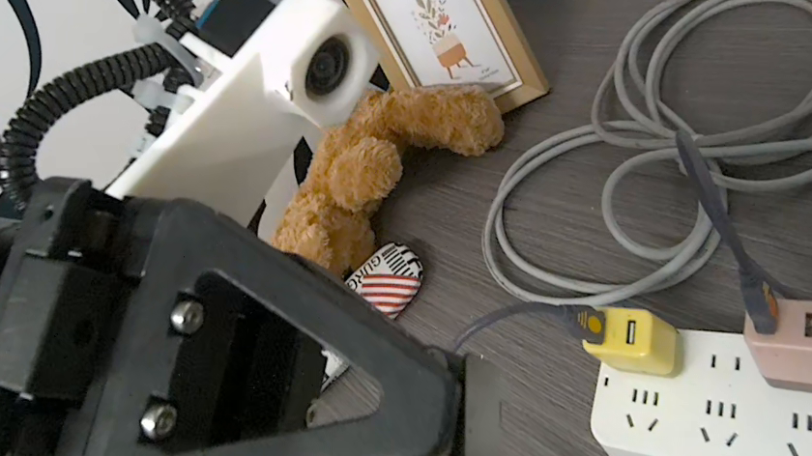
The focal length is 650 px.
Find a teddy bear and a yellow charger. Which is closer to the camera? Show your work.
Teddy bear: pixel (443, 115), depth: about 62.2 cm
Yellow charger: pixel (630, 340), depth: about 35.5 cm
Comparison: 35.5 < 62.2
Answer: yellow charger
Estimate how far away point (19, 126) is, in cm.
18.8
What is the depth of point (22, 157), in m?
0.187
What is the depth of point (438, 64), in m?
0.665
